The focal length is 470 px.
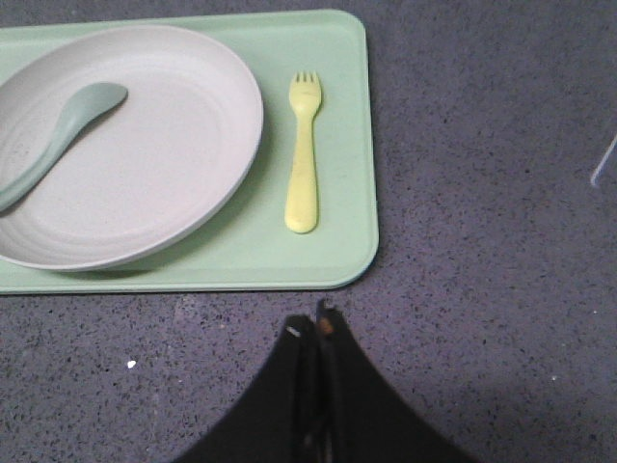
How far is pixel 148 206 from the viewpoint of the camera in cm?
33.7

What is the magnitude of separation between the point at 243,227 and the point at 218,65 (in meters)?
0.147

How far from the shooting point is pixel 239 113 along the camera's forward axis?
14.42 inches

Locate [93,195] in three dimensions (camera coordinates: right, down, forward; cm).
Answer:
(-15.3, -1.8, 34.5)

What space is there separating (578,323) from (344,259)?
13.9cm

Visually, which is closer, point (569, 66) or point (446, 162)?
point (446, 162)

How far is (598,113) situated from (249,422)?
0.381 meters

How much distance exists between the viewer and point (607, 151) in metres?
0.334

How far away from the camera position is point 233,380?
0.272 m

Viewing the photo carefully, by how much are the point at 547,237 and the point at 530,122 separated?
0.101 meters

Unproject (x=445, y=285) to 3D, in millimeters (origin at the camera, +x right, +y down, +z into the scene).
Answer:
(86, 40, 293)

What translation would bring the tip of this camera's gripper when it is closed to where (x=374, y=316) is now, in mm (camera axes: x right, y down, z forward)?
(39, 26, 169)

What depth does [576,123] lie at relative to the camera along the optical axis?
1.157ft

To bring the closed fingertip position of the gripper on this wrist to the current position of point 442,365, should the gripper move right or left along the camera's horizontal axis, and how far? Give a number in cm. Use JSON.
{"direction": "right", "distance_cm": 7.3}

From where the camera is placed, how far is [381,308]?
0.945 ft

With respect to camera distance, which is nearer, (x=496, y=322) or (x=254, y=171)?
(x=496, y=322)

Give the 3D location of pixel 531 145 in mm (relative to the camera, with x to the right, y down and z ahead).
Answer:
(163, -54, 346)

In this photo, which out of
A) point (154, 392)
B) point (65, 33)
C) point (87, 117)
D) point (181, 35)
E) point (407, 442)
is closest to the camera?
point (407, 442)

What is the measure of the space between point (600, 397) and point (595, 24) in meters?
0.318

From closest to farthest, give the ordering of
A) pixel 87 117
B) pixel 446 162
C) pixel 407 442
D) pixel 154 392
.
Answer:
pixel 407 442 → pixel 154 392 → pixel 446 162 → pixel 87 117

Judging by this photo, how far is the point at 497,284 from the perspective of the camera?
0.290 m

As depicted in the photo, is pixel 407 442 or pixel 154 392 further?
pixel 154 392

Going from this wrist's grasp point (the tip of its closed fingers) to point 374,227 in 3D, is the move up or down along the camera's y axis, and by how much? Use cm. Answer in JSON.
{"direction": "up", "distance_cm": 2.8}

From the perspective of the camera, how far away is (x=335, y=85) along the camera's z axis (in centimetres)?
39.3

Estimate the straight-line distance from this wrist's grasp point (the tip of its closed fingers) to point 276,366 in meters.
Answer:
0.030

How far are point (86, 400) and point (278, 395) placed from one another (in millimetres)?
240

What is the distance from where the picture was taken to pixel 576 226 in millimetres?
307
